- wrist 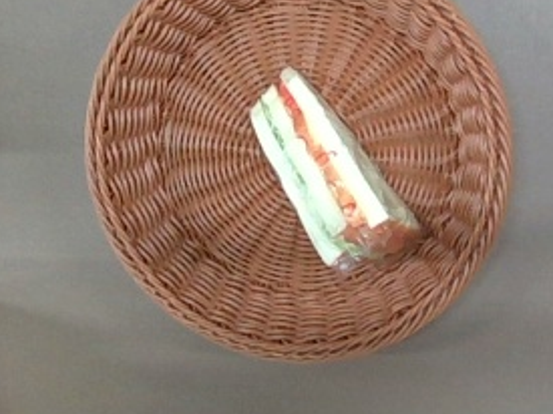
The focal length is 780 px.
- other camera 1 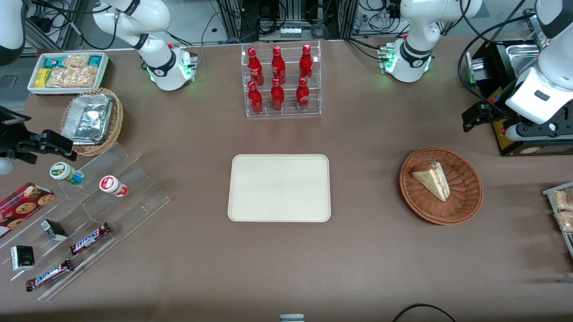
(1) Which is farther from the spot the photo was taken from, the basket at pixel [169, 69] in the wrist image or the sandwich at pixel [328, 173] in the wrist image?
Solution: The basket.
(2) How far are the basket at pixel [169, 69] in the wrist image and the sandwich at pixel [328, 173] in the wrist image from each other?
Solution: ~16.1cm.
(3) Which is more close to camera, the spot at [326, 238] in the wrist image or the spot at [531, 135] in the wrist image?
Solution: The spot at [326, 238] in the wrist image.
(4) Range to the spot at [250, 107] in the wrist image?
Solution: ~57.8cm.
